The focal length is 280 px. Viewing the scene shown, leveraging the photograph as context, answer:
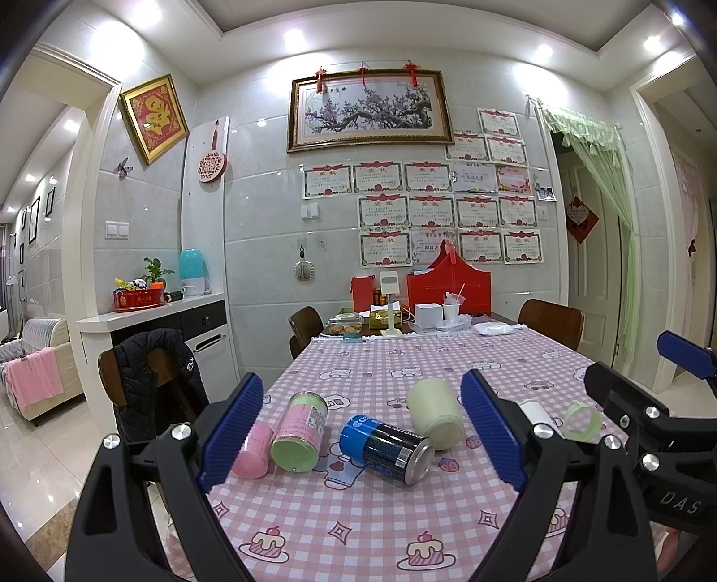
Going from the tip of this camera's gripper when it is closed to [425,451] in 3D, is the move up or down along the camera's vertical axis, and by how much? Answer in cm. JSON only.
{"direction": "down", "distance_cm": 14.3}

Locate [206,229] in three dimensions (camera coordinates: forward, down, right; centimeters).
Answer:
(150.5, -43.8, -97.1)

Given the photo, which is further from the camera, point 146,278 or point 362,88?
point 362,88

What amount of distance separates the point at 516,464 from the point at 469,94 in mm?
1967

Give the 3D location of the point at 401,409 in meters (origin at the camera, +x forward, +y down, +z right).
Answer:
(0.485, 0.206, 0.076)

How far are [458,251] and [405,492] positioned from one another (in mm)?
1372

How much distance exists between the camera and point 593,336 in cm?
180.4

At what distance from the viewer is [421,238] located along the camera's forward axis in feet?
4.795

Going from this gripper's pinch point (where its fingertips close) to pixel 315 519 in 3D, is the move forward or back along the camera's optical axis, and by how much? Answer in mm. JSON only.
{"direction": "forward", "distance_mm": 103}

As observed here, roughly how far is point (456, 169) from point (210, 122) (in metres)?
1.658

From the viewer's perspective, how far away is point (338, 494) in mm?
276

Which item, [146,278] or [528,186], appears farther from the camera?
[528,186]

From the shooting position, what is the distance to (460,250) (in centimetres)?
145.2

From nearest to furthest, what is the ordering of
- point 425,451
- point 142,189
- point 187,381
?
1. point 425,451
2. point 187,381
3. point 142,189

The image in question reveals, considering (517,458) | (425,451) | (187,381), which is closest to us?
(517,458)

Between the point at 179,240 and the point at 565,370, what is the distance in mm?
2025

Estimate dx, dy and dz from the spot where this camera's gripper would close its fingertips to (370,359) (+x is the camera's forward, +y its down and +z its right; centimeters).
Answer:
(64.2, 13.5, 2.8)

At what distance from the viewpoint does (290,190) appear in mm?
1476

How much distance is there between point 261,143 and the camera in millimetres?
1447

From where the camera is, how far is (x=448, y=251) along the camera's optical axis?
127.3 cm

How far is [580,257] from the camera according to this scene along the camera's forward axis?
6.201 ft

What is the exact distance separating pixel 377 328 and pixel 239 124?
5.209ft

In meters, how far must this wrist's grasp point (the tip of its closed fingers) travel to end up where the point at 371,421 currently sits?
0.245

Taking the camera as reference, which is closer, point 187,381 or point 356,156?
point 187,381

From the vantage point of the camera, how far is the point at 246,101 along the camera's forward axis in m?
1.409

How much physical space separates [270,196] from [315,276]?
1.818 ft

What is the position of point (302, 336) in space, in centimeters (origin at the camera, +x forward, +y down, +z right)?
(100.6, 13.9, -21.6)
